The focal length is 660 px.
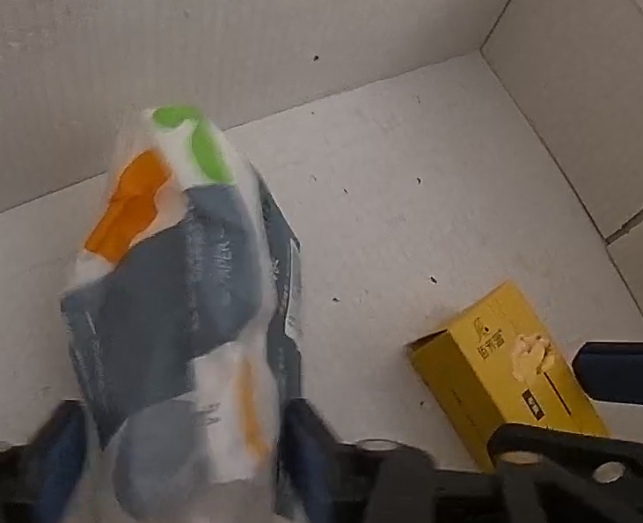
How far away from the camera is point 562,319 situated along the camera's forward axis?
0.779 feet

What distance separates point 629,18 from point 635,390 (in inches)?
4.74

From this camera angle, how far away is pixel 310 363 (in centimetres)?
20.6

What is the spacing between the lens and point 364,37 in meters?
0.229

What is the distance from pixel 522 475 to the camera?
9.6 centimetres

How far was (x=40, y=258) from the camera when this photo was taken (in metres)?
0.196

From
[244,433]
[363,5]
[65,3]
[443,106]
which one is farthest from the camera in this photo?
[443,106]

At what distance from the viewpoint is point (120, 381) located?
12.6 centimetres

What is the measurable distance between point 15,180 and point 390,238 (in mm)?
127

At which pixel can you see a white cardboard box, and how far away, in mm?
(34, 49), 153 mm

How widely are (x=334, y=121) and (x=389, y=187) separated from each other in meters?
0.032

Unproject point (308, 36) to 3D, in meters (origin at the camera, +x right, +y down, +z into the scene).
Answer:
(-0.003, -0.075, 0.213)

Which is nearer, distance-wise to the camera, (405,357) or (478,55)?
(405,357)

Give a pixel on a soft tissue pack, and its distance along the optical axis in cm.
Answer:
(184, 305), 12.7 cm

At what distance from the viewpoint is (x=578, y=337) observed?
236mm

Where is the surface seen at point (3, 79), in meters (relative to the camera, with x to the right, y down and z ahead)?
(-0.082, -0.049, 0.154)

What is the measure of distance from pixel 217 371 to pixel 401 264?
11.7 cm

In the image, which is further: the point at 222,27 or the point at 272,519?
the point at 222,27

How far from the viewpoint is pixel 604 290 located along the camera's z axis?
0.247 metres
